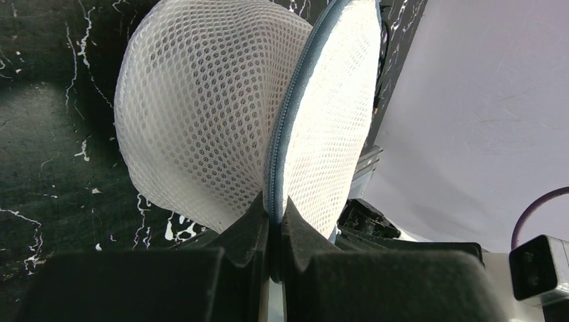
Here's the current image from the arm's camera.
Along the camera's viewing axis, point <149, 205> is 26.1 centimetres out.
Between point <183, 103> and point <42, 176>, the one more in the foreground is point <183, 103>.
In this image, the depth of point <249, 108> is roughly 12.5 centimetres.
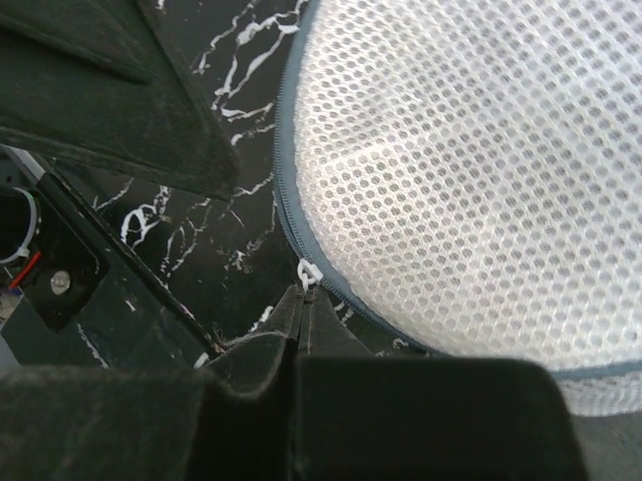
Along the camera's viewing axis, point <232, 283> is 29.4 centimetres out.
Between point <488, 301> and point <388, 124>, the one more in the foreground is point <488, 301>.
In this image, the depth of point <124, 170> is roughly 10.9 centimetres.
